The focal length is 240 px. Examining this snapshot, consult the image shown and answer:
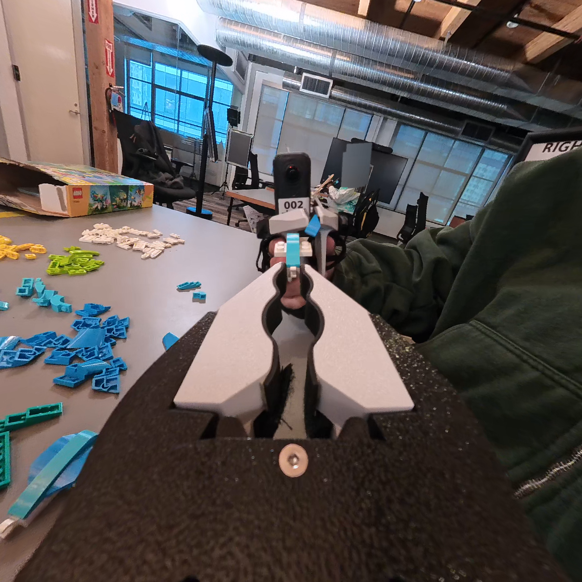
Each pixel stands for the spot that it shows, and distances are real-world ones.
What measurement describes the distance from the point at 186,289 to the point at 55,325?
0.141 meters

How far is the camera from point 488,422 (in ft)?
0.652

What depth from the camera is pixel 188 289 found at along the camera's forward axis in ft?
1.127

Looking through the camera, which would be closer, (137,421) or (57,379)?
(137,421)

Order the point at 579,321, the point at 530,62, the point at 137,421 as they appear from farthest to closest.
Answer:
the point at 530,62 → the point at 579,321 → the point at 137,421

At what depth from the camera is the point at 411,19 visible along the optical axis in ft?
12.396

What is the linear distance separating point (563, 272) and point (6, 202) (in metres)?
0.726

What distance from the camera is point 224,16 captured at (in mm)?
3810

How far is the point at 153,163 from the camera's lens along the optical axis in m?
2.240

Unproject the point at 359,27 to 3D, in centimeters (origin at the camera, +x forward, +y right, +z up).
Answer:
(347.8, 97.8, 375.8)

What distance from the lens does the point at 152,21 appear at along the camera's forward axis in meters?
3.944

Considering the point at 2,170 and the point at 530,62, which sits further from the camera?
the point at 530,62

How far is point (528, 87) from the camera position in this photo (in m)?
3.546

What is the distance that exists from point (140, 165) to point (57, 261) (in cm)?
244.7

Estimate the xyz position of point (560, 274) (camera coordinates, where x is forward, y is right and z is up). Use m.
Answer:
(0.205, 0.226, 0.014)

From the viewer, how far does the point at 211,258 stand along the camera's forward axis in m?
0.469
